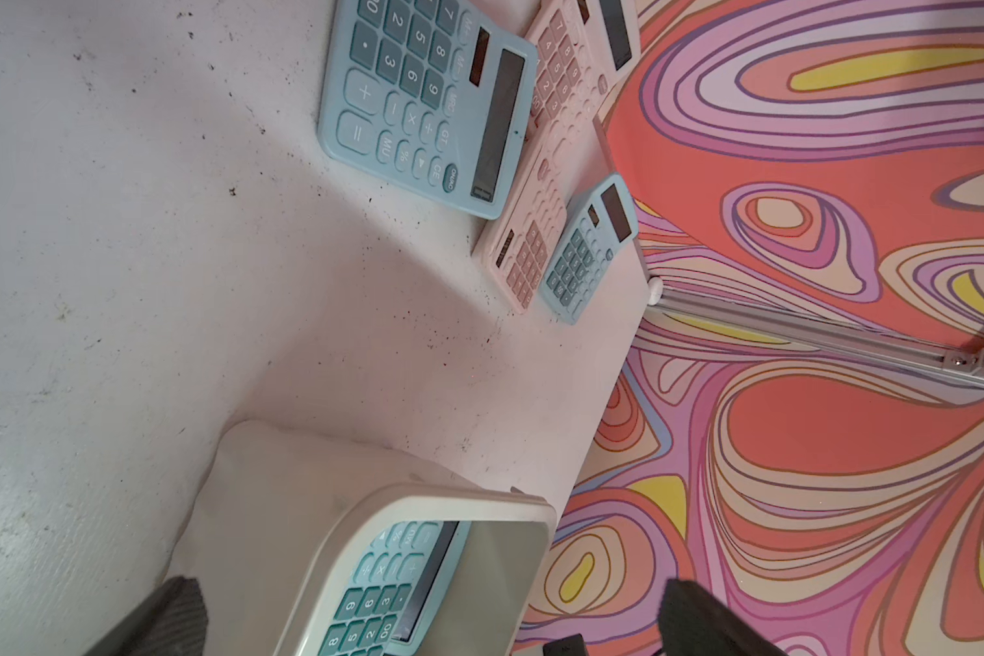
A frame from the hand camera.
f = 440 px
Robot, is the small grey-blue calculator at <429, 77> under 10 centimetres from your finger tips? Write 1 for yes and 0 for no. -> 0
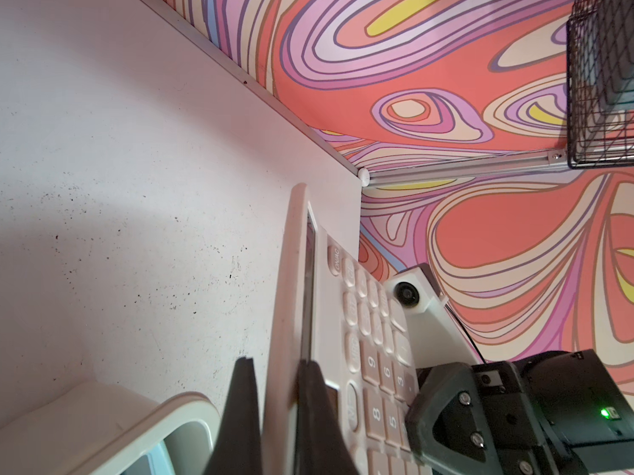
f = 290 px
Robot, is the calculator under 2 centimetres from your finger tips? Write 1 for yes and 0 for no. -> 0
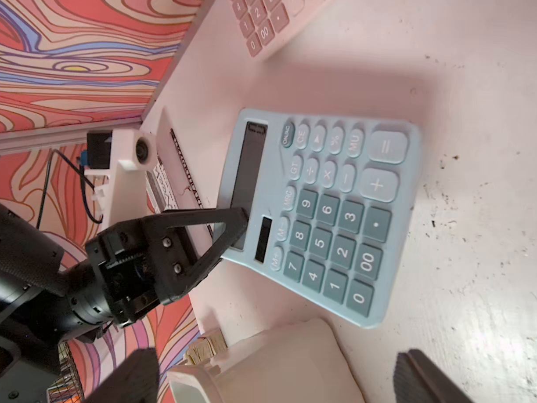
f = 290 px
Robot, is the calculator at <321, 176> under 30 centimetres from your finger tips? Write 1 for yes and 0 for no. -> 1
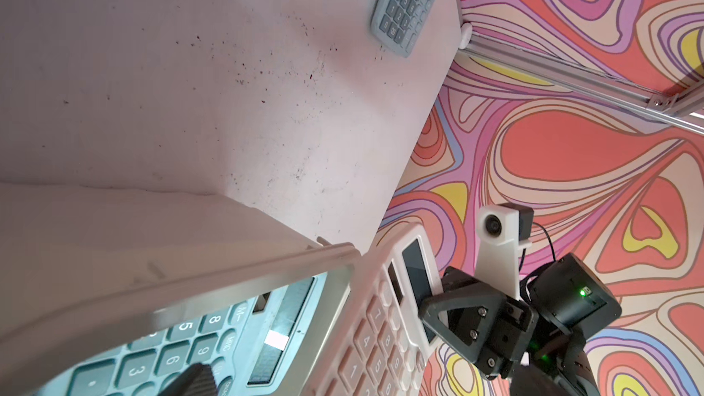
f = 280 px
Robot, is the blue calculator at <245, 339> under 7.4 centimetres from your finger tips? Write 1 for yes and 0 for no. -> 0
